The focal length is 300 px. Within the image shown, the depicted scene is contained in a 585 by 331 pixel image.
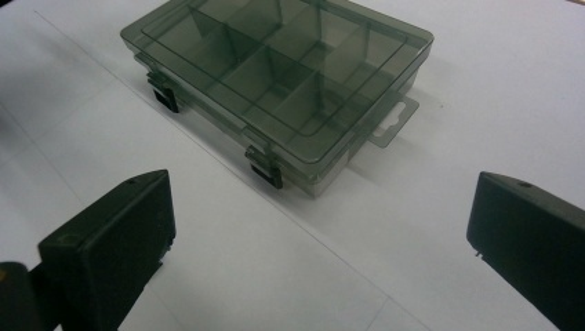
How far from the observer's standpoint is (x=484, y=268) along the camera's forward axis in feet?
0.568

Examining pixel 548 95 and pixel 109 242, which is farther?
pixel 548 95

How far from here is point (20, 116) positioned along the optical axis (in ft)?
0.931

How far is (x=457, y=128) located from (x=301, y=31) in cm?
14.4

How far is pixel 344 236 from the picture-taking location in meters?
0.192

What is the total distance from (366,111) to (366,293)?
0.107m

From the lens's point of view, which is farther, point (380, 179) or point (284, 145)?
point (380, 179)

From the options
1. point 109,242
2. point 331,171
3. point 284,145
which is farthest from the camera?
point 331,171

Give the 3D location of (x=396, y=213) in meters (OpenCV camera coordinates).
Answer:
(0.068, 0.031, 0.195)

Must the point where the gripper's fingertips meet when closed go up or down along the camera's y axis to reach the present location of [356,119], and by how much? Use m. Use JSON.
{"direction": "up", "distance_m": 0.033}

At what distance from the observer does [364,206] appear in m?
0.200

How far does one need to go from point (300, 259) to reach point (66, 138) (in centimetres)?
23.3

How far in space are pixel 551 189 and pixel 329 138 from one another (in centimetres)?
15.0

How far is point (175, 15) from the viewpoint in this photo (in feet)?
0.847

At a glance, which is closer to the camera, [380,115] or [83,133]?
[380,115]

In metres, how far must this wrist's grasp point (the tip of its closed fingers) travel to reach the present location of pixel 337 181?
0.101

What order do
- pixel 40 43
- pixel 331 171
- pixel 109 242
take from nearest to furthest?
pixel 109 242 < pixel 331 171 < pixel 40 43

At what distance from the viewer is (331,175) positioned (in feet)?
0.646

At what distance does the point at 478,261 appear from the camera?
0.175 metres

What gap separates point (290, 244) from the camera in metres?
0.194

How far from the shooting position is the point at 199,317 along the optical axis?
7.12 inches

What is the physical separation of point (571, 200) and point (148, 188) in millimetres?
236

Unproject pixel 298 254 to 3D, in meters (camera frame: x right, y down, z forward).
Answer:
(0.004, 0.057, 0.191)

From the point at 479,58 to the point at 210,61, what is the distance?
22.4 cm

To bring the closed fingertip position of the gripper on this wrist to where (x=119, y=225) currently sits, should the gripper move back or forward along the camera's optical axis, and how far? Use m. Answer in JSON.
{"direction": "back", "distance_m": 0.048}

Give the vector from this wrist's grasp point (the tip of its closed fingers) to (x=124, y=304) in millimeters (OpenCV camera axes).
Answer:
(-46, 25, -46)

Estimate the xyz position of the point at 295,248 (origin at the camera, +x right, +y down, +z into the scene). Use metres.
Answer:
(0.003, 0.054, 0.193)
